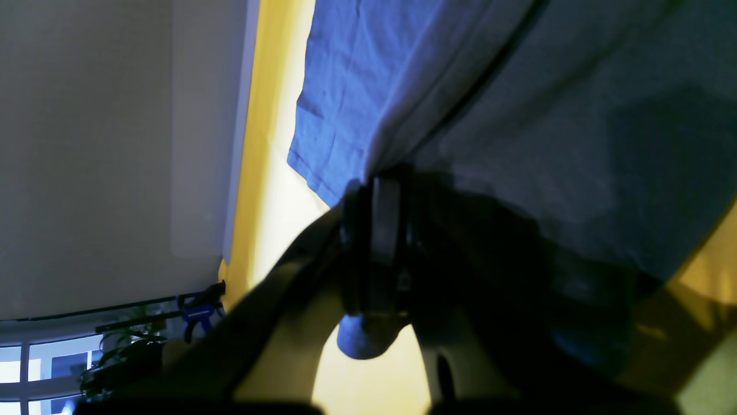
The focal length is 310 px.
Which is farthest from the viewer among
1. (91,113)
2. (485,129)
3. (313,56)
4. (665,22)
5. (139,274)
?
(139,274)

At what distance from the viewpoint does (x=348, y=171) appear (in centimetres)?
25.0

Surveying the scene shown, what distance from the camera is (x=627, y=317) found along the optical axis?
9.9 cm

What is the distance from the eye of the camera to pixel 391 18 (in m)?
0.189

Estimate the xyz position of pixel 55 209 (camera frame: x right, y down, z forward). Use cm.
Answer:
(-51.1, -0.2, 49.3)

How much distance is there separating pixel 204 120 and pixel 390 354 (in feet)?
1.550

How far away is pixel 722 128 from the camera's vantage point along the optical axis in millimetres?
82

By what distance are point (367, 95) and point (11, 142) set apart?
53.8cm

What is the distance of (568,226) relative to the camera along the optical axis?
10.9cm

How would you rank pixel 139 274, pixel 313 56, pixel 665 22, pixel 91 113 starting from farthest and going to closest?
pixel 139 274
pixel 91 113
pixel 313 56
pixel 665 22

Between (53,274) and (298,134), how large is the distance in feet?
1.906

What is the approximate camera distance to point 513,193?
0.123m

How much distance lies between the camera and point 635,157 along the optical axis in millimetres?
94

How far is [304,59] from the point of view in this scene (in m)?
0.295

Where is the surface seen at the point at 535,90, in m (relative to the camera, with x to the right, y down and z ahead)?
(0.057, -0.042, 0.109)

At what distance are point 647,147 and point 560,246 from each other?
0.040 metres

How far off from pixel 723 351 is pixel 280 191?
15.16 inches

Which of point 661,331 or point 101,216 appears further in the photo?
point 101,216

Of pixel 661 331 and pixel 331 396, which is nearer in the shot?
pixel 661 331

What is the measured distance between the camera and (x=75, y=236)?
53.1 cm

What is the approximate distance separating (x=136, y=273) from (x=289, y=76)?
55.1 centimetres

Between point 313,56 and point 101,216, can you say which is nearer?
point 313,56

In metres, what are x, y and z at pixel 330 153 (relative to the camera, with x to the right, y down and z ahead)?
(-0.038, -0.050, 0.273)
